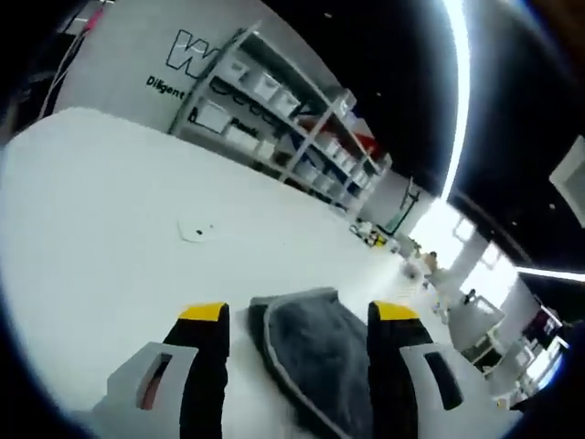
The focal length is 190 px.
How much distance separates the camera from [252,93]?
1.840 metres

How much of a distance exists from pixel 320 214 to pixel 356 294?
63.4 centimetres

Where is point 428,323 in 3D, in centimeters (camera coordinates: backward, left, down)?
(-49.3, -46.8, 37.0)

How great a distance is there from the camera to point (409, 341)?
67 millimetres

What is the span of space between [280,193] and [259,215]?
0.389 m

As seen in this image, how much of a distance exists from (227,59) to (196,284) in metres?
2.268

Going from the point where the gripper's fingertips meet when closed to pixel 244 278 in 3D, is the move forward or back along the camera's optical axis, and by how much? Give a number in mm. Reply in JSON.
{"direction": "forward", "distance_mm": 120}

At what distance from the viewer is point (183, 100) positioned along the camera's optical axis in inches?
70.59

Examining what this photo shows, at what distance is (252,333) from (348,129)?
3.486 m

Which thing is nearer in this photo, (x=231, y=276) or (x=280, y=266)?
(x=231, y=276)

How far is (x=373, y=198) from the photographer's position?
598.9 centimetres

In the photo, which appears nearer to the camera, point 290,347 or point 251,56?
point 290,347

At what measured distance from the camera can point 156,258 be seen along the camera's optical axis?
0.559 feet

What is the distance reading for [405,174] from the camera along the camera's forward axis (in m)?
5.517

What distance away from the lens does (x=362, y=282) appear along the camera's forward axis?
1.613 ft

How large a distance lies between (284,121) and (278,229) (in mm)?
2163

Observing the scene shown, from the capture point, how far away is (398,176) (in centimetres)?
563.6

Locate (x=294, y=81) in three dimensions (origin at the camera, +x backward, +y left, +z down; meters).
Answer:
(-2.189, 0.016, -1.878)

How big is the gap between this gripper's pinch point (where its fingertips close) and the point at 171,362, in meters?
0.090

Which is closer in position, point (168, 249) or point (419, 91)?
point (168, 249)

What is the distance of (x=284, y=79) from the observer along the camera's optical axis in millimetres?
2258

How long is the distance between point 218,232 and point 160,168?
0.224m

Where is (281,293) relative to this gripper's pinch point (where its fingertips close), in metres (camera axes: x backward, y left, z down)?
(-0.138, 0.017, 0.055)

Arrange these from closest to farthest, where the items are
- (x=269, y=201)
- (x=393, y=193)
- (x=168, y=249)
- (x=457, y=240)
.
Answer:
(x=168, y=249) → (x=269, y=201) → (x=457, y=240) → (x=393, y=193)

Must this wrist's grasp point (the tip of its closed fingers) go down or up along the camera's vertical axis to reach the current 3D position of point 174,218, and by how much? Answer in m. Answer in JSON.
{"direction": "up", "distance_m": 0.051}

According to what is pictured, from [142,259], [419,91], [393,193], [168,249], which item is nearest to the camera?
[142,259]

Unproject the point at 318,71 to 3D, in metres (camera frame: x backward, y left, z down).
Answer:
(-2.729, -0.404, -2.624)
